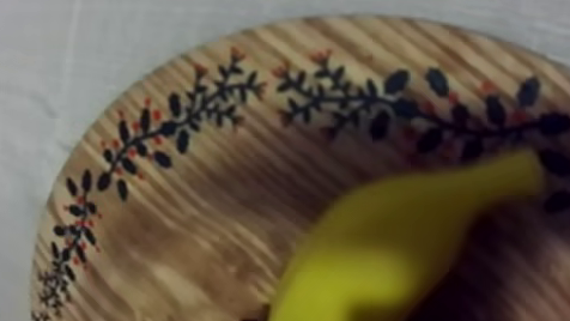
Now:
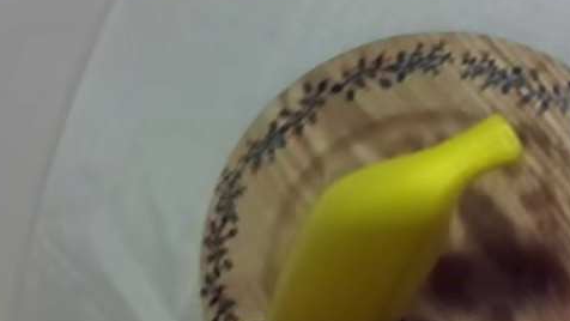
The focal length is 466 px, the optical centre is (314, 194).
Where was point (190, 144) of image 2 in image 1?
[1, 271]
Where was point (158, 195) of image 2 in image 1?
out of view
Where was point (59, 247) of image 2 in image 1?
out of view
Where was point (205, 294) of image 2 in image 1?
out of view
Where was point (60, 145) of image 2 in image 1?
out of view
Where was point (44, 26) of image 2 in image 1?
out of view
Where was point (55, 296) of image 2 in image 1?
out of view
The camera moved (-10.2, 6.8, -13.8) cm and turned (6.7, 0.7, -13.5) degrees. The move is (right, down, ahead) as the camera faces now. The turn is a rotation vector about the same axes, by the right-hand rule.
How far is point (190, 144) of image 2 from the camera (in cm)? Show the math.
In image 1: (1, 271)
Lens distortion: too large to triangulate
Depth by eye: about 36.3 cm
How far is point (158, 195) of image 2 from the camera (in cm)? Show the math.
In image 1: out of view, so can't triangulate
Depth by eye: about 37.4 cm
